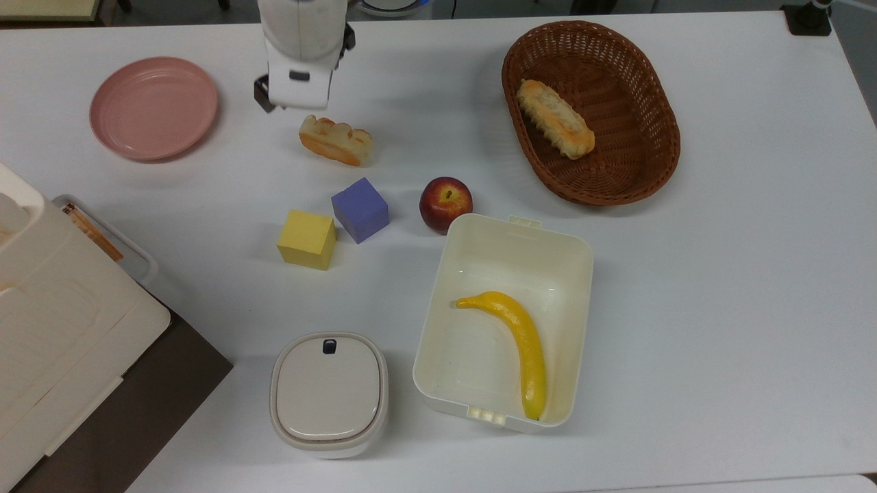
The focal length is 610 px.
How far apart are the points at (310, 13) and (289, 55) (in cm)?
10.5
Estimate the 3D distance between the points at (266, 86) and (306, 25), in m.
0.204
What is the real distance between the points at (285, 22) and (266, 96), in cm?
20.4
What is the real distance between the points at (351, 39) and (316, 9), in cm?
25.2
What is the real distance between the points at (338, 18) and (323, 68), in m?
0.083
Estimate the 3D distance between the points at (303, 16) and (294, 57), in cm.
9.8
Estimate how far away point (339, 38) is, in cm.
64.6
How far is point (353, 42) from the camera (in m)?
0.809
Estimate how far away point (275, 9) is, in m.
0.549
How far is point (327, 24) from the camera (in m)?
0.577
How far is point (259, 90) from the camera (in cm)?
76.5
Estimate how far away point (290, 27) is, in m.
0.571
